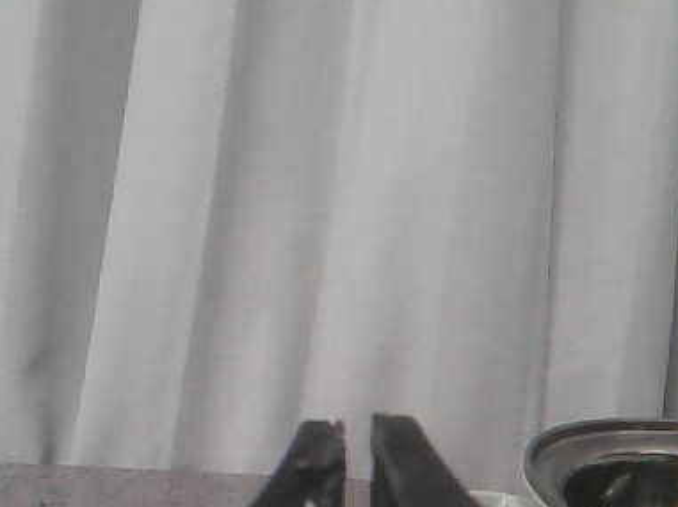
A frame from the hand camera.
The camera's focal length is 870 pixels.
pixel x=593, y=363 depth estimate: 735 millimeters
lens-to-pixel x=209, y=299 distance: 701 millimeters
pixel x=410, y=125 observed depth: 687 millimeters
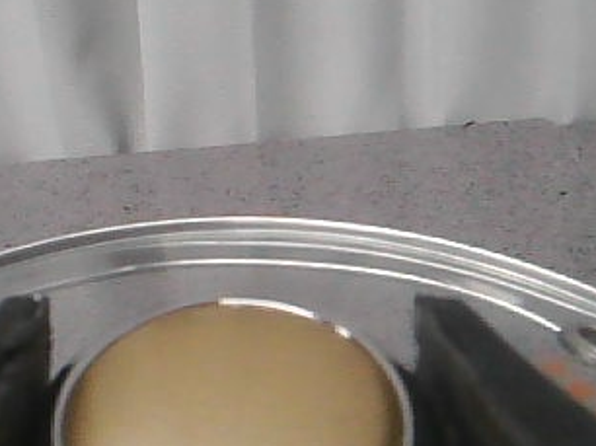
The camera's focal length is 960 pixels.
pixel x=119, y=125 depth estimate: 659 millimeters
lens-to-pixel x=497, y=353 distance: 102 millimeters
pixel x=219, y=419 observed depth: 112 millimeters
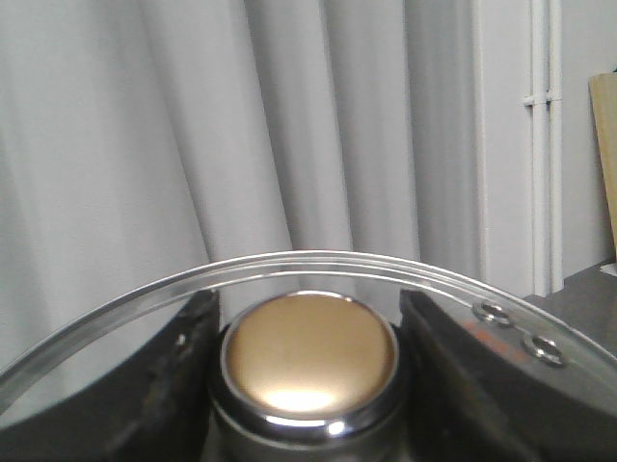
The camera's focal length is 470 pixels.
pixel x=462, y=132 depth estimate: 766 millimeters
lens-to-pixel x=337, y=308 distance: 122 millimeters
pixel x=124, y=153 observed depth: 496 millimeters
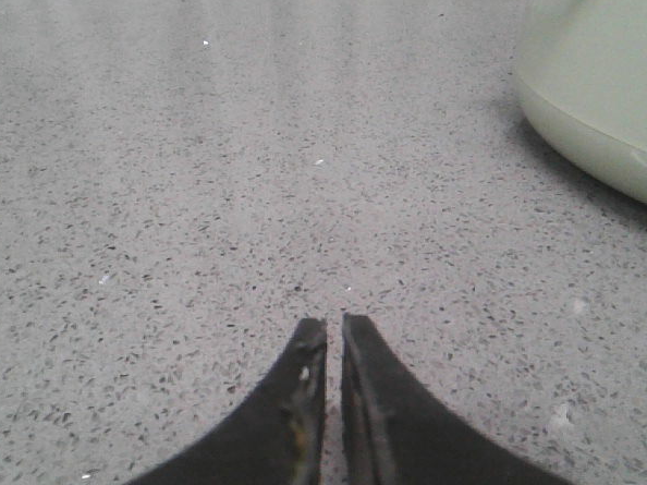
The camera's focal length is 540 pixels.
pixel x=501, y=304 depth estimate: 194 millimeters
lens-to-pixel x=253, y=325 distance: 182 millimeters
pixel x=429, y=368 observed depth: 169 millimeters
